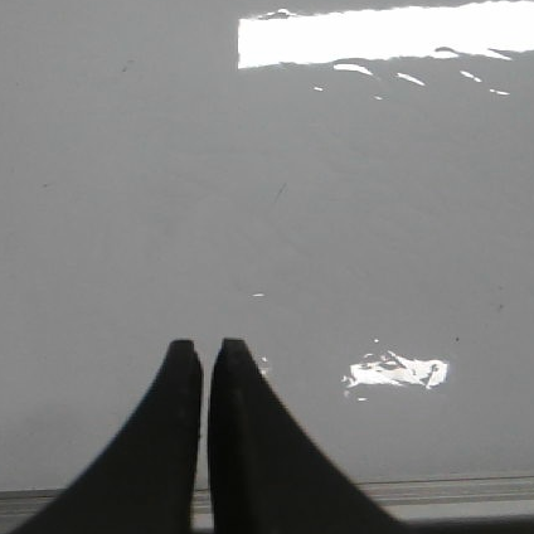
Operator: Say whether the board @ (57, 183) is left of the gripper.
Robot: yep
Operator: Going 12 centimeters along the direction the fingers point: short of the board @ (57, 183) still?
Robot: yep
